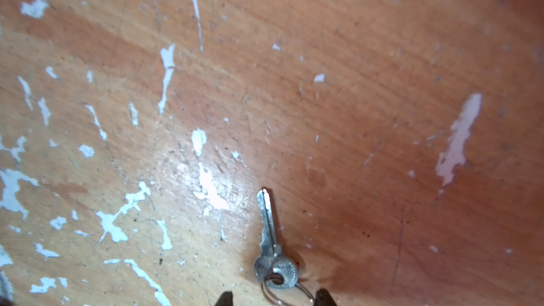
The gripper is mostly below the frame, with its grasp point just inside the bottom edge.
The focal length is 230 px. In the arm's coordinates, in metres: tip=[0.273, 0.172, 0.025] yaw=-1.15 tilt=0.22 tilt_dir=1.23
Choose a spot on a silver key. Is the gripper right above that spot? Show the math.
Silver key: at (272, 262)
Spot straight below the gripper: (275, 283)
Offset right in the picture: about -0.001 m
Offset up in the picture: about 0.010 m
Picture right, in the arm's axes = (cos(yaw), sin(yaw)) = (cos(-1.15), sin(-1.15)) = (0.408, -0.913)
Picture up, in the arm's axes = (-sin(yaw), cos(yaw)) = (0.913, 0.408)
Move = offset right * picture right + offset up * picture up = -0.001 * (0.408, -0.913) + 0.010 * (0.913, 0.408) = (0.009, 0.005) m
New position = tip + move = (0.273, 0.172) + (0.009, 0.005) = (0.282, 0.177) m
Length of the move = sqrt(0.009^2 + 0.005^2) = 0.010 m
Lined up (within 0.02 m)? 0.010 < 0.02, so yes
